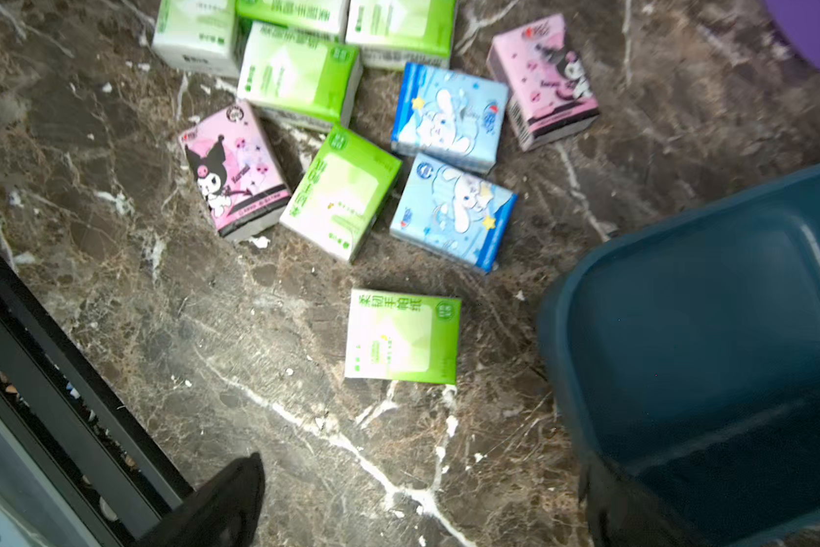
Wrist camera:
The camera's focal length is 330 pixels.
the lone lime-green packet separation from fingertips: 12.0 cm.
